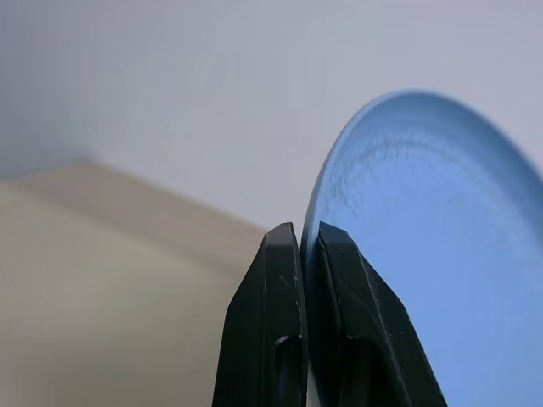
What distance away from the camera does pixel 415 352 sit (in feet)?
0.197

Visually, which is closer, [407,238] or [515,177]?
[407,238]

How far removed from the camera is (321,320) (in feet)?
0.238

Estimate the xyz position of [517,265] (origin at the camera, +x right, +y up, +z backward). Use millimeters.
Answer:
(134, -33, -181)

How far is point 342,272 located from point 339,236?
12 millimetres

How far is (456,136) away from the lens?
177 mm

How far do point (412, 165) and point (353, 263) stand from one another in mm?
102

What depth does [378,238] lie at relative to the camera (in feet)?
0.438

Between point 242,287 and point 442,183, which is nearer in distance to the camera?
point 242,287

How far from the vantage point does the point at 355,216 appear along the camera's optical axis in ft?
0.423

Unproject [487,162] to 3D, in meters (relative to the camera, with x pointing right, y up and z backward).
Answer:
(0.121, 0.025, -0.187)

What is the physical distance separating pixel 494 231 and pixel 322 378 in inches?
6.26

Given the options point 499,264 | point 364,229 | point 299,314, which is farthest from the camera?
point 499,264

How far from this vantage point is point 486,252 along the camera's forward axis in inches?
6.83

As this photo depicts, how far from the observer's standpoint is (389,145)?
0.490ft

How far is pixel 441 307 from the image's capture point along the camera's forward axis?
143 millimetres

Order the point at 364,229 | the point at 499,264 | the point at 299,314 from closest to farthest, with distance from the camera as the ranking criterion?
1. the point at 299,314
2. the point at 364,229
3. the point at 499,264

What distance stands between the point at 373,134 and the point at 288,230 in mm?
80

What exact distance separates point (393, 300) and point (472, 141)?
0.152 m

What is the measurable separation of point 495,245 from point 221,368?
0.177m

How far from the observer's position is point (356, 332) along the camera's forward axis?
0.061m

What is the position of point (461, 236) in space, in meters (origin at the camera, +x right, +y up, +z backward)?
(0.095, -0.015, -0.166)
